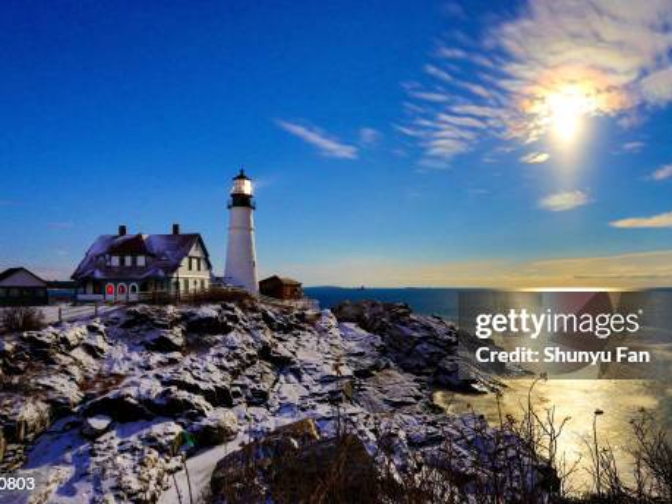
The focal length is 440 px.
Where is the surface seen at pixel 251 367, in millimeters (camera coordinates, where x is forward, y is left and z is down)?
(23794, 4361, 6033)

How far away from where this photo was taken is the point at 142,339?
76.3ft

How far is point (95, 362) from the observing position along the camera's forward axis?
811 inches

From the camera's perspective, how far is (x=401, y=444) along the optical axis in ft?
42.6

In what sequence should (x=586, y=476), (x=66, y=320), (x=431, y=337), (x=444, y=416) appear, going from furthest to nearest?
(x=431, y=337)
(x=66, y=320)
(x=444, y=416)
(x=586, y=476)

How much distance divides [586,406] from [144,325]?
2633 centimetres

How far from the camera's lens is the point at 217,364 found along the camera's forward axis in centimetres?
2227

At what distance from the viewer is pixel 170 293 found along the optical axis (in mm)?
33256

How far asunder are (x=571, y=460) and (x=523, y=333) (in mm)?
54671

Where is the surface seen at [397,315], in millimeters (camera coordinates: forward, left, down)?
(39732, -5642, 5769)

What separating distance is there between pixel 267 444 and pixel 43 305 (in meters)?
28.4

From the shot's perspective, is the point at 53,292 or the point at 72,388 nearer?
the point at 72,388

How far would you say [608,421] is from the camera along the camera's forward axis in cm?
2349

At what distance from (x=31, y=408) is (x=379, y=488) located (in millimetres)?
14357

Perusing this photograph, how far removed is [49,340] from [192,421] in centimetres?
771

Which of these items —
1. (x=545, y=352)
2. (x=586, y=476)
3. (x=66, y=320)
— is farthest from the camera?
(x=545, y=352)

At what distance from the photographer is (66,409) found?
54.8ft

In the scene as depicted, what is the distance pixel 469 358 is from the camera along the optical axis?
3743 cm

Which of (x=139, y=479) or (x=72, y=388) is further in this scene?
(x=72, y=388)

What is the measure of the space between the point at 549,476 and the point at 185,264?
37806mm

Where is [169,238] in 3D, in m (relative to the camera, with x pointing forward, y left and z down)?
(40.72, 14.52, -1.21)

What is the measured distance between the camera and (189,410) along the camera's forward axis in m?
17.5

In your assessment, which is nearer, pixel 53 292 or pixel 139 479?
pixel 139 479
